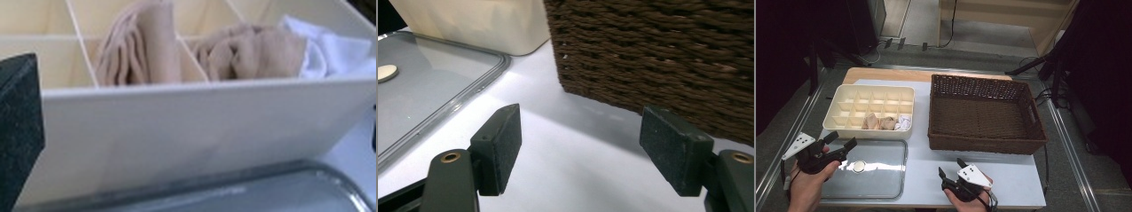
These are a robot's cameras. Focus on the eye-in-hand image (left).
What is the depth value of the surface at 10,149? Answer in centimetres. 8.5 cm
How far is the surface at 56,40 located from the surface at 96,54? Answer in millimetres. 21 mm
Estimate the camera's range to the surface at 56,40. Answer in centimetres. 20.4 cm
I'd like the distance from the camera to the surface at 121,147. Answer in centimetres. 18.0 cm
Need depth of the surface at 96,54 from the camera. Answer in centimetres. 21.3 cm
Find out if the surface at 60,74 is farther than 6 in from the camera yes
